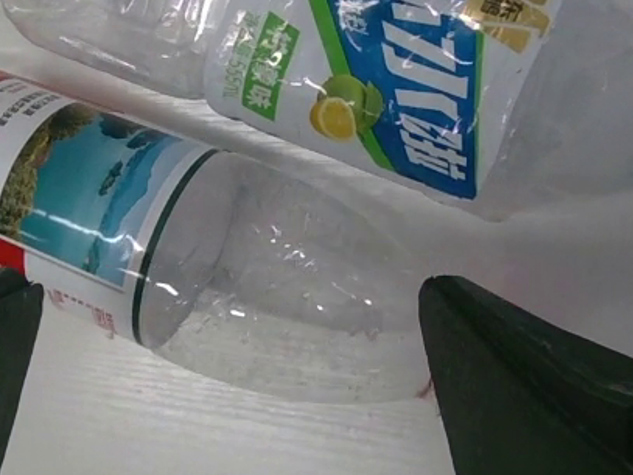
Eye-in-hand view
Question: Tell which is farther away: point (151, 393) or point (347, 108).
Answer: point (151, 393)

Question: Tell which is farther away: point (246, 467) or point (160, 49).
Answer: point (246, 467)

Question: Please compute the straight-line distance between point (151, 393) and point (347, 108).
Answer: 144 millimetres

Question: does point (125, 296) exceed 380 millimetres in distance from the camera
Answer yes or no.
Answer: no

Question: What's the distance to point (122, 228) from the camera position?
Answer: 172 millimetres

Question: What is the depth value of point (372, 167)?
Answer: 164 millimetres

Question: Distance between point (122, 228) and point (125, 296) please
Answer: 19 millimetres

